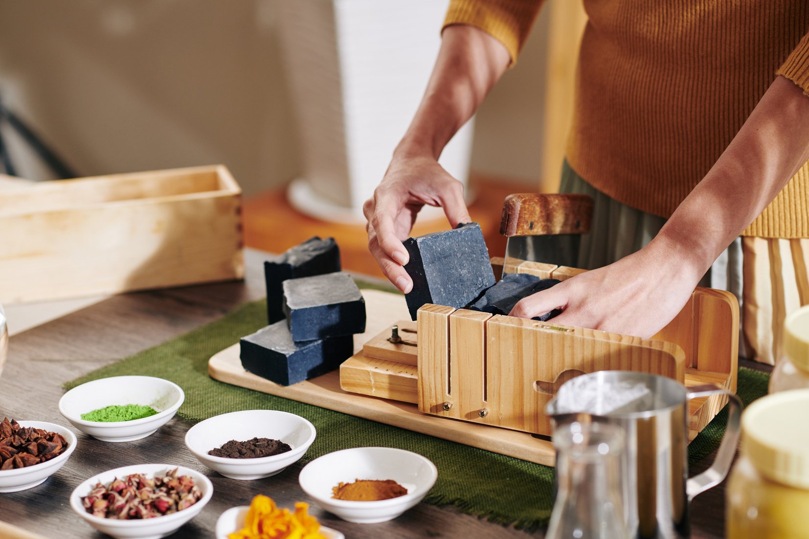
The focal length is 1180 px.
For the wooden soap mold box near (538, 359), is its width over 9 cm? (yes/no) yes
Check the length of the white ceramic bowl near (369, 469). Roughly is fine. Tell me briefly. around 10 cm
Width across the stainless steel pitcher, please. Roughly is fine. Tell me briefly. About 8 cm across.
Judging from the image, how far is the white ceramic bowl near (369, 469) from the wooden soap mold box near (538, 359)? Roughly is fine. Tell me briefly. Close to 15 cm.
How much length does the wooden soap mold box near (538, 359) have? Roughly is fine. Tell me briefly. I make the wooden soap mold box near (538, 359) about 30 cm.
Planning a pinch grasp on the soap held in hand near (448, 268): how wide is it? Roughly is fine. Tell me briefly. Probably around 7 cm.
